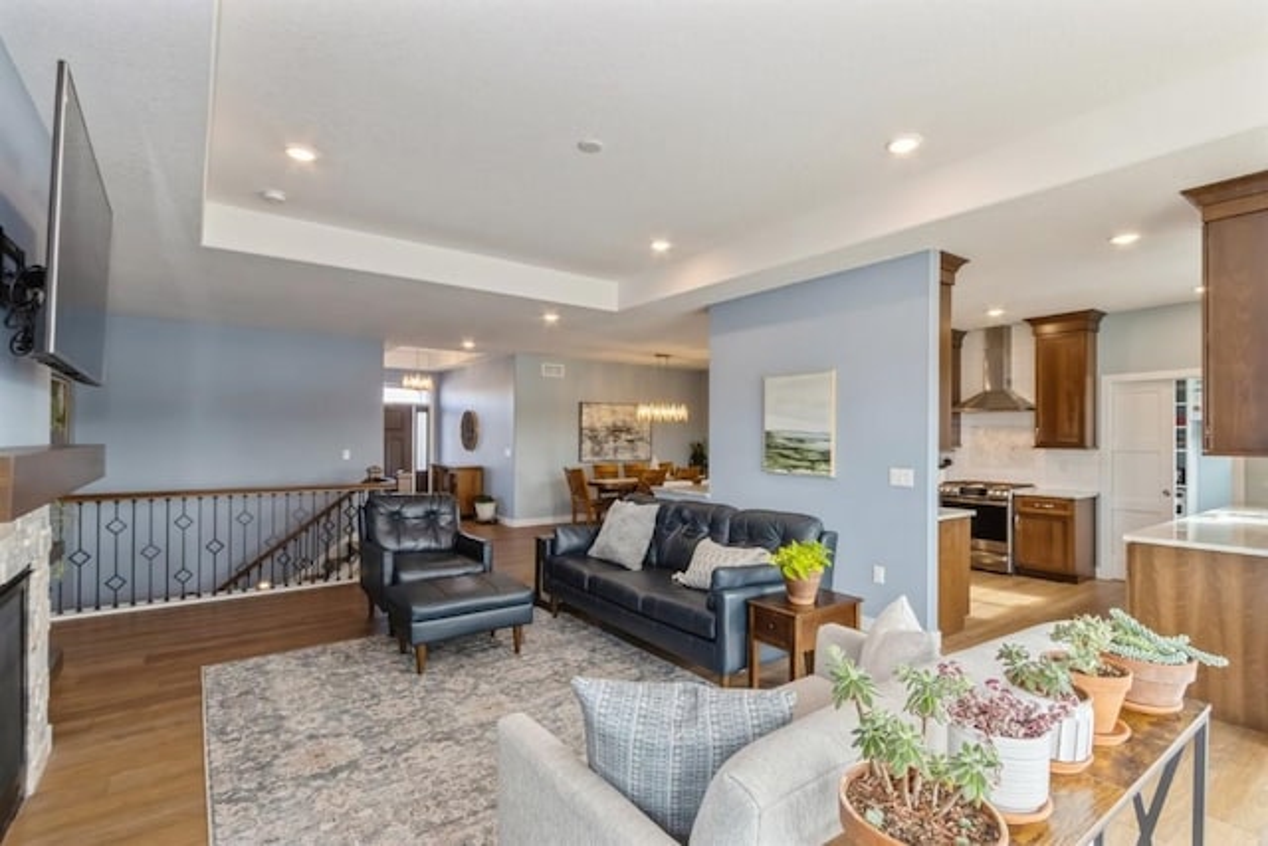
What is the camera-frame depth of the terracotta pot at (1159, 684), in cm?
163.3
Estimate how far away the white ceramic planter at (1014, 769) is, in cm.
116.3
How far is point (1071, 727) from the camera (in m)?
1.349
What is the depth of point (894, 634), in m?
1.945
